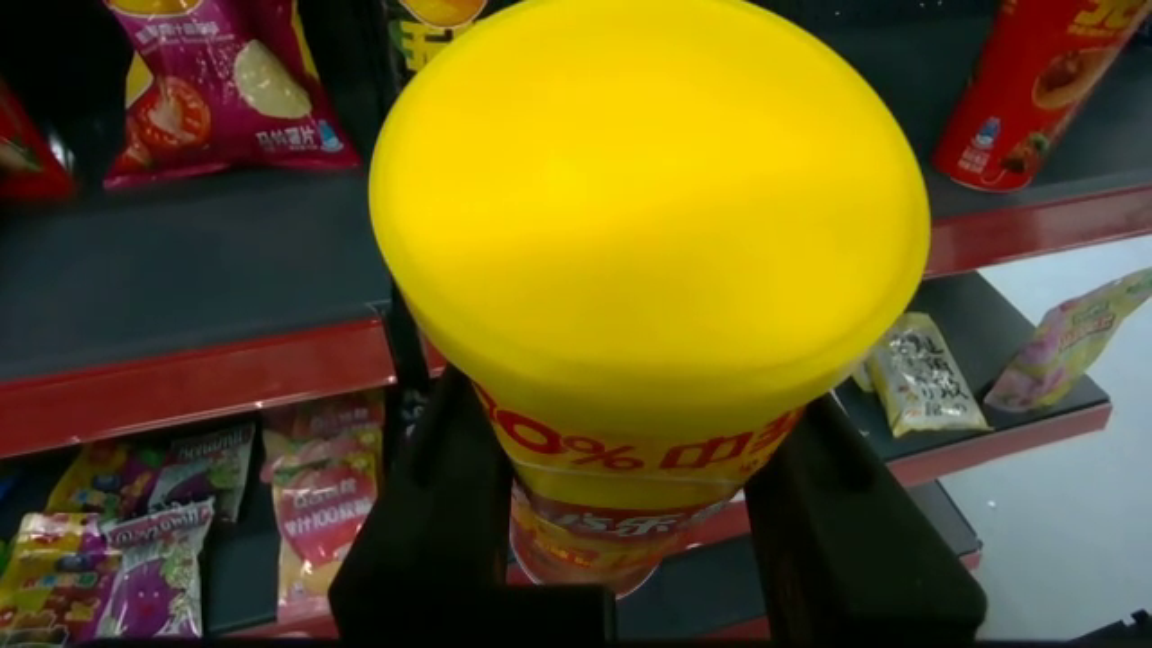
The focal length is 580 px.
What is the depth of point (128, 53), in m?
0.45
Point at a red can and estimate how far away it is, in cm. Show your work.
Location: (1057, 38)
Edges: (987, 45), (1077, 108)
Size in the image = sqrt((1077 - 987)^2 + (108 - 45)^2) = 110 px
Actual size: about 6.7 cm
Depth = focal length * actual size / size in the image = 580 * 6.7 / 110 = 35.3 cm
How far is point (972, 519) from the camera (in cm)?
125.8
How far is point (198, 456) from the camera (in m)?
0.70
